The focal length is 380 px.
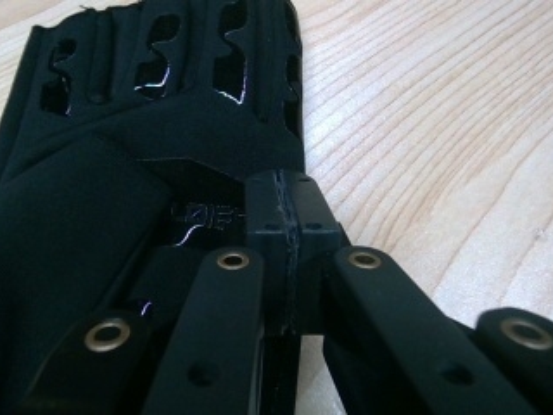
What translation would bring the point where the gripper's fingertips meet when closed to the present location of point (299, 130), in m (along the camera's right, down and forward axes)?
(0.006, -0.028, 0.016)

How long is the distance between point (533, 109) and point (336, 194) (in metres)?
0.079

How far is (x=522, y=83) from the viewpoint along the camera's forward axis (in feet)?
0.464

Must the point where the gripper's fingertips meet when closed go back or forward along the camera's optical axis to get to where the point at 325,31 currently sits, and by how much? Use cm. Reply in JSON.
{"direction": "forward", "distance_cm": 3.4}

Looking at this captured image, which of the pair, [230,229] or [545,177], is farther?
[545,177]

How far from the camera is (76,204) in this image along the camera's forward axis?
0.095 m

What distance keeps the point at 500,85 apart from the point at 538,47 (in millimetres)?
26

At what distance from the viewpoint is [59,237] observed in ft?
0.303

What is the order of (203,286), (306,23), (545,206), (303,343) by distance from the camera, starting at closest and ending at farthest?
(203,286) → (303,343) → (545,206) → (306,23)

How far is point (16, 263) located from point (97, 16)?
0.315 feet

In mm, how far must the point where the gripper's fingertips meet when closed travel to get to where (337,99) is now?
50

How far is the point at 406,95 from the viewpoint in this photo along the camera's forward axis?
137mm

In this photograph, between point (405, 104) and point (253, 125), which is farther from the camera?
point (405, 104)

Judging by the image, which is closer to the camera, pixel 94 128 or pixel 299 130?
pixel 94 128

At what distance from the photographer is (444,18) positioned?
0.151m

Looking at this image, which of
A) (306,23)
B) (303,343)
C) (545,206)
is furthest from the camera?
(306,23)

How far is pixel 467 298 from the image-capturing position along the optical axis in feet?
0.367

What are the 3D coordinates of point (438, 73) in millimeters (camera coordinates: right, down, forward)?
(59, -49, 141)

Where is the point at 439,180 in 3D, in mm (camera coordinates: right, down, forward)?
(53, -9, 125)

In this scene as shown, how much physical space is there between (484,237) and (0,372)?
135 mm

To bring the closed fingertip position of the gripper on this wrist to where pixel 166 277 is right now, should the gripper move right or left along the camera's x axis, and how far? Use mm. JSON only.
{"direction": "left", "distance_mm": 30}

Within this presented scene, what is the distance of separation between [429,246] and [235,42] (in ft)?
0.305

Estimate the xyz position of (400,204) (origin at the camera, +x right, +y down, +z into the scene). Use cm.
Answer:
(3.9, -0.1, 12.1)

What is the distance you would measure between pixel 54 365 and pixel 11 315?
0.155 feet

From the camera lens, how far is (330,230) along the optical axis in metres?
0.081

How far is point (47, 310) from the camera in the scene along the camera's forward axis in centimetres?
8.7

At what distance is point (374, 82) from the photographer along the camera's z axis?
13.8cm
